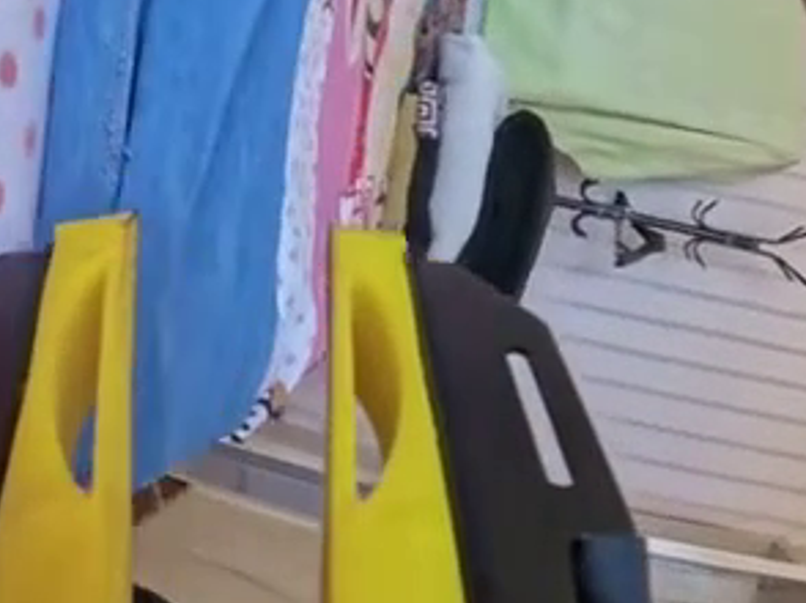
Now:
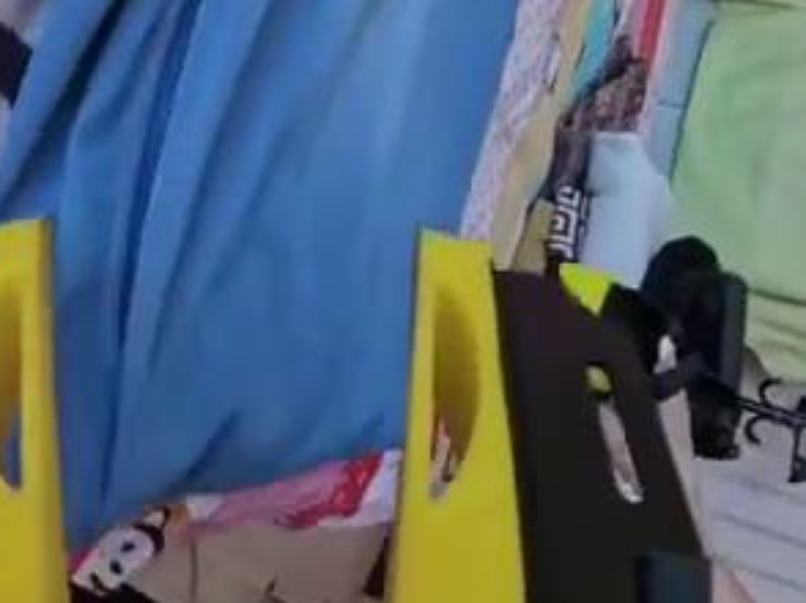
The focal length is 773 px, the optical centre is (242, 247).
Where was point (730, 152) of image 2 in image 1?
out of view
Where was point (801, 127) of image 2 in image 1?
out of view
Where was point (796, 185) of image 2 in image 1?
[598, 11]
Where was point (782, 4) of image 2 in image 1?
out of view
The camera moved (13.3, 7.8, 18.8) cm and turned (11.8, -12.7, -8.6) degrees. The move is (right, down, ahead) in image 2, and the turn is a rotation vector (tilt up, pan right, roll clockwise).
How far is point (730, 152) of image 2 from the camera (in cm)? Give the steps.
In image 1: out of view, so can't triangulate
Depth ≈ 182.8 cm
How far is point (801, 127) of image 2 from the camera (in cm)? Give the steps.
In image 1: out of view, so can't triangulate
Depth ≈ 174.1 cm
